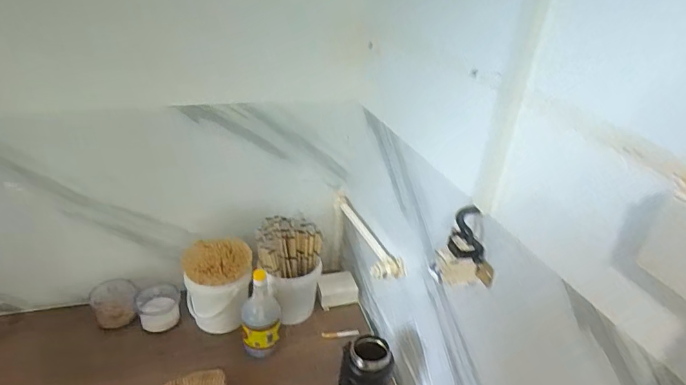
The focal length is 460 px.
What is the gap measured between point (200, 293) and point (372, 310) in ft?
1.488

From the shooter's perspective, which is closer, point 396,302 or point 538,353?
point 538,353

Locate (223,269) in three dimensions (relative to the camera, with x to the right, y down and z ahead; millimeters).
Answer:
(-278, 179, 1061)

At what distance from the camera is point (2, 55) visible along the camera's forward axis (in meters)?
0.829

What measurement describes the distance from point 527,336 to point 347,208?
1.789 ft

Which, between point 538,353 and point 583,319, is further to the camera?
point 538,353

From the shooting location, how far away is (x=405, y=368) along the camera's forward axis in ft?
3.293

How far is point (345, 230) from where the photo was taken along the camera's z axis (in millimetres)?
1317

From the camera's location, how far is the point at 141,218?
115.6 centimetres

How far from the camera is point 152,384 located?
3.197 ft

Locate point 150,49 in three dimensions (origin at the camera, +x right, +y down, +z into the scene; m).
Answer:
(-0.335, -0.250, 0.794)

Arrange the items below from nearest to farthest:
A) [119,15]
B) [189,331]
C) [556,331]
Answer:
[119,15] → [556,331] → [189,331]

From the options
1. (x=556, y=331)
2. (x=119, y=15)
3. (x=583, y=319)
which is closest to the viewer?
(x=583, y=319)

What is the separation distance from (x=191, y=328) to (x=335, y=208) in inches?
19.16

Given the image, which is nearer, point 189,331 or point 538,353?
point 538,353

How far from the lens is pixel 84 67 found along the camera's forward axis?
862mm

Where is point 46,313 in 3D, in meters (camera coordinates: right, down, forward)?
(-0.780, 0.319, 1.199)

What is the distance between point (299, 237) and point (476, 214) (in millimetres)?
527

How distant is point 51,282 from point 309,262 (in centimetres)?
63.6

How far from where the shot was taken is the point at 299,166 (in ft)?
3.997

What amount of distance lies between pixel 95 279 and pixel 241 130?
1.752 feet

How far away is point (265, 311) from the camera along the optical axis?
1.008 metres

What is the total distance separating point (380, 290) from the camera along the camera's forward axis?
4.007ft
